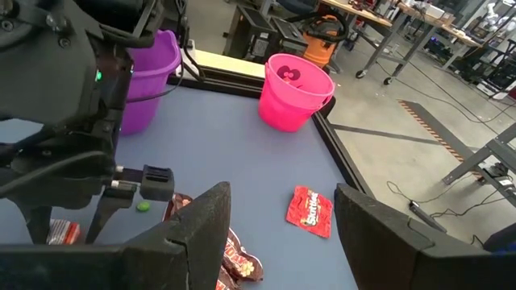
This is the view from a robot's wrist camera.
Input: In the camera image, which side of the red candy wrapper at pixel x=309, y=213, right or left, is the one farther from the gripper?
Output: Right
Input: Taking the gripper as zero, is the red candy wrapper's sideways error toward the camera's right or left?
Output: Right
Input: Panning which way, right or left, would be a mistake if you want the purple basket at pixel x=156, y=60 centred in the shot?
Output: Right
